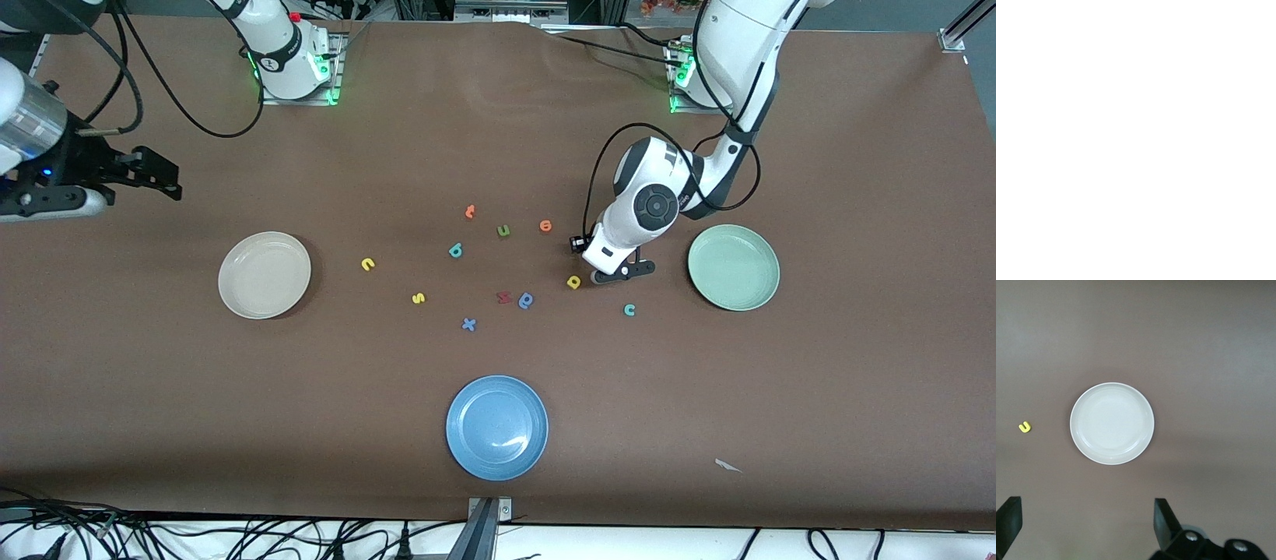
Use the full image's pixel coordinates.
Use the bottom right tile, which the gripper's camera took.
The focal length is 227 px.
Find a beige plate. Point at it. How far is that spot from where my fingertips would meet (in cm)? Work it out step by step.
Where the fingertips would meet: pixel (1090, 503), depth ≈ 16.4 cm
Beige plate: pixel (1112, 423), depth ≈ 55.3 cm
Ahead = object depth − fingertip depth = 55.3 − 16.4 = 38.9 cm
Right of the fingertips ≈ 2.9 cm
Down from the fingertips ≈ -5.3 cm
Total distance = √(ahead² + right² + down²) = √(38.9² + 2.9² + (-5.3)²) = 39.4 cm
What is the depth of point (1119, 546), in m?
0.622
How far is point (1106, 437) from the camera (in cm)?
56.0
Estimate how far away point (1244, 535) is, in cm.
60.3
